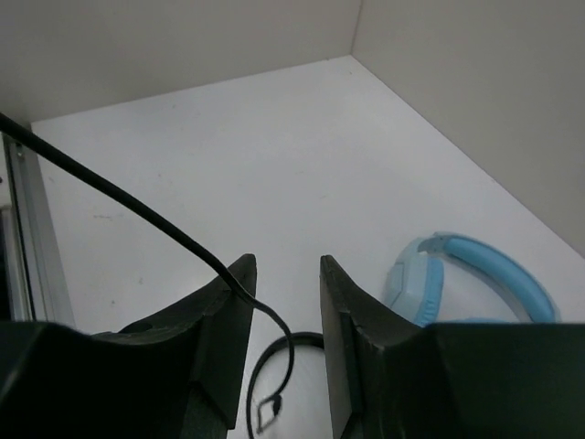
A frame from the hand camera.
Would a 4.9 cm advance of the TCP along its approach vector fall short of the headphones located at 413,292? Answer yes or no.
=> Yes.
Gripper needs to go left or right to reach the headphones located at 413,292?
=> In this image, the headphones located at 413,292 sits on the gripper's right.
